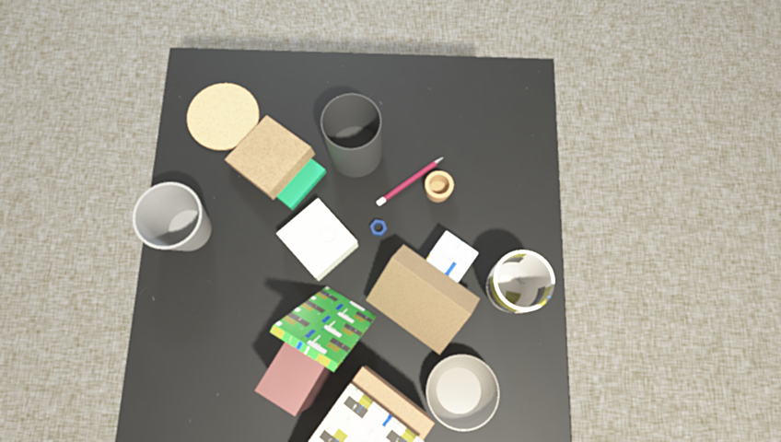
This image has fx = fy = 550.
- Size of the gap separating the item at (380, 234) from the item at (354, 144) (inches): 2.6
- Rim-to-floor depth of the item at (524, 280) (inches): 3.9
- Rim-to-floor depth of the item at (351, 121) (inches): 3.7
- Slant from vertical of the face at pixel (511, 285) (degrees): 90
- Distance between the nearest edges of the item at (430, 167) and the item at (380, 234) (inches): 0.9
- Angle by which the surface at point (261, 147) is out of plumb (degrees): 78
